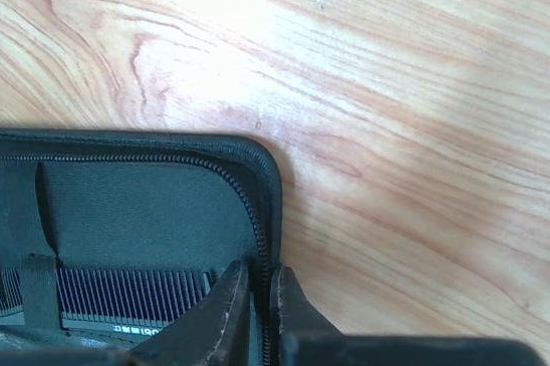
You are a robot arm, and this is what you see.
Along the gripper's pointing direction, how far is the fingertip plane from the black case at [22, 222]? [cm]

3.3 cm

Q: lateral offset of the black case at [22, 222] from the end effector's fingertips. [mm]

Left: 103 mm

